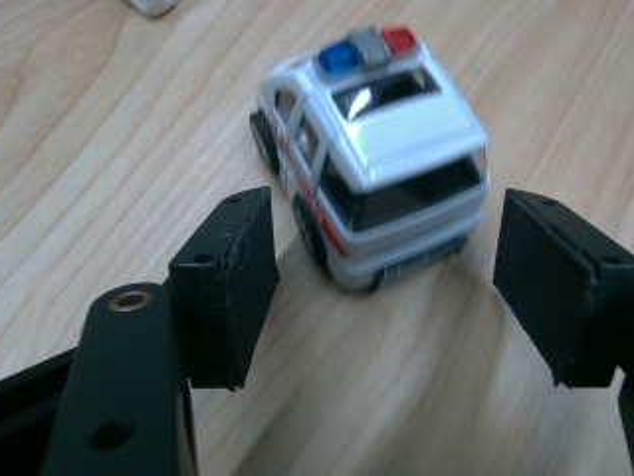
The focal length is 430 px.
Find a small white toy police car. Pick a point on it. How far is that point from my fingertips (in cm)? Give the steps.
Where the fingertips would meet: at (379, 219), depth ≈ 10.8 cm
Small white toy police car: at (371, 163), depth ≈ 8.5 cm
Forward = object depth − fingertip depth = 8.5 − 10.8 = -2.3 cm
Right of the fingertips ≈ -0.3 cm
Down from the fingertips ≈ -1.0 cm
Total distance = √(forward² + right² + down²) = √((-2.3)² + (-0.3)² + (-1.0)²) = 2.5 cm
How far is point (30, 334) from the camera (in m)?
0.099
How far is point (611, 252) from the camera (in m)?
0.068
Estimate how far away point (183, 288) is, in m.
0.067
